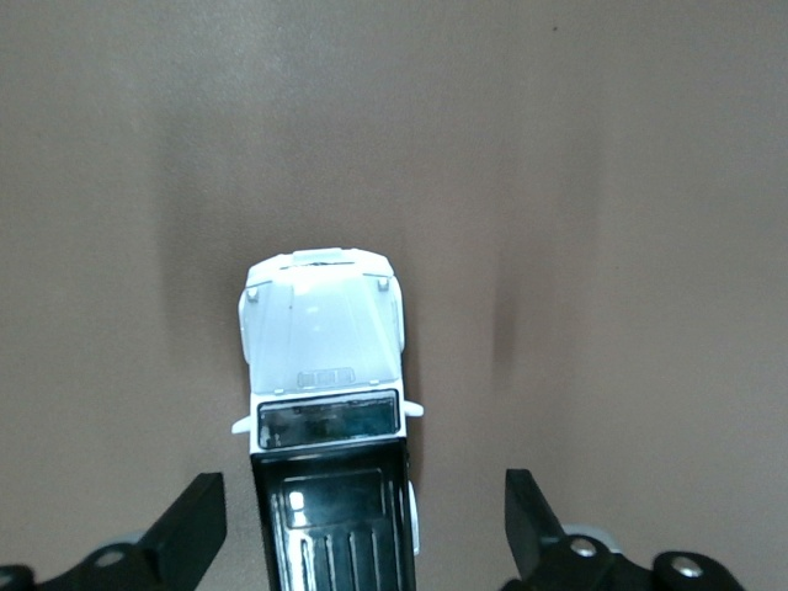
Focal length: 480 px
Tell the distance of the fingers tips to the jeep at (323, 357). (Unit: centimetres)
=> 5.1 centimeters in a straight line.
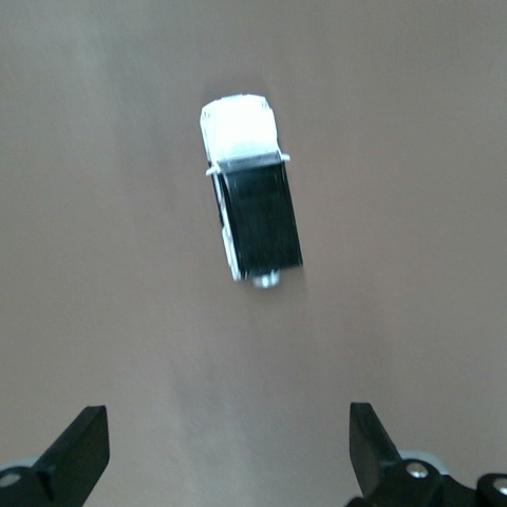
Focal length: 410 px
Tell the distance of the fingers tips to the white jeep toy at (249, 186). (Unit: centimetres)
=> 14.7 centimeters in a straight line.
